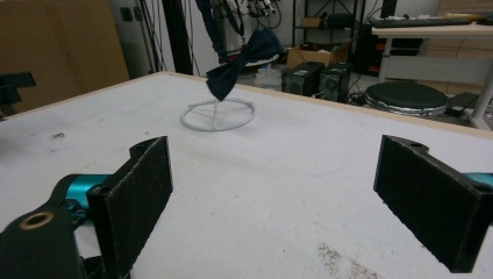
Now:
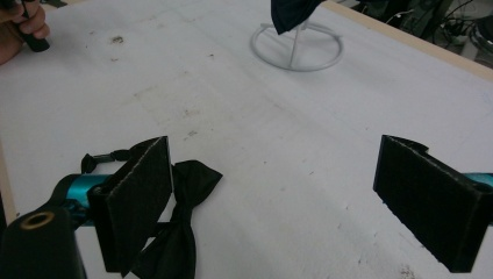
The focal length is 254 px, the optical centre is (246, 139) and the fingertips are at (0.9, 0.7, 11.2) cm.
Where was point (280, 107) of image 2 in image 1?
[207, 157]
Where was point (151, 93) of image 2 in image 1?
[90, 168]
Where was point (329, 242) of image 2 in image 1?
[256, 243]
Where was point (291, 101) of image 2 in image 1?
[217, 151]
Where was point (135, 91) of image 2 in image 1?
[74, 169]
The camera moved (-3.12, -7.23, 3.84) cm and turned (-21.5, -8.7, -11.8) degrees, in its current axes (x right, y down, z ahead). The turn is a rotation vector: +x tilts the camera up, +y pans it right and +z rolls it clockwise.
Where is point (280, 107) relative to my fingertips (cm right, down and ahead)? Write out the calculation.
In image 1: (207, 157)
Lens distortion: small
With the camera's turn undone = (207, 157) rotated by (21.5, 8.7, 11.8) degrees = (252, 55)
Parallax in y = 55 - 107 = -52 px
Pixels from centre = 55 - 139 = -84 px
Depth = (focal length × move down - pixels from centre × move ahead) / parallax = (254 × (-7.23) - (-84) × 3.84) / (-52) = (-1836.42 - (-322.56)) / (-52) = -1513.86 / (-52) = 29.1 cm
Right of the camera = (x - centre x) × depth / focal length = (280 - 246) × 29.1 / 254 = 3.9 cm
Down from the camera = (y - centre y) × depth / focal length = (107 - 139) × 29.1 / 254 = -3.7 cm
From the fingertips = (right, down, depth) - fingertips = (3.9, -3.7, 29.1) - (0.9, 0.7, 11.2) = (3.0, -4.4, 17.9) cm
Would the fingertips close on that exact spot? no
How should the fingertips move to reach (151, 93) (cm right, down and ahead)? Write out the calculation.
In image 1: (90, 168)
Lens distortion: small
With the camera's turn undone = (90, 168) rotated by (21.5, 8.7, 11.8) degrees = (140, 45)
Parallax in y = 45 - 93 = -48 px
Pixels from centre = 45 - 139 = -94 px
Depth = (focal length × move down - pixels from centre × move ahead) / parallax = (254 × (-7.23) - (-94) × 3.84) / (-48) = (-1836.42 - (-360.96)) / (-48) = -1475.46 / (-48) = 30.7 cm
Right of the camera = (x - centre x) × depth / focal length = (151 - 246) × 30.7 / 254 = -11.5 cm
Down from the camera = (y - centre y) × depth / focal length = (93 - 139) × 30.7 / 254 = -5.6 cm
From the fingertips = (right, down, depth) - fingertips = (-11.5, -5.6, 30.7) - (0.9, 0.7, 11.2) = (-12.4, -6.3, 19.5) cm
Would the fingertips close on that exact spot? no
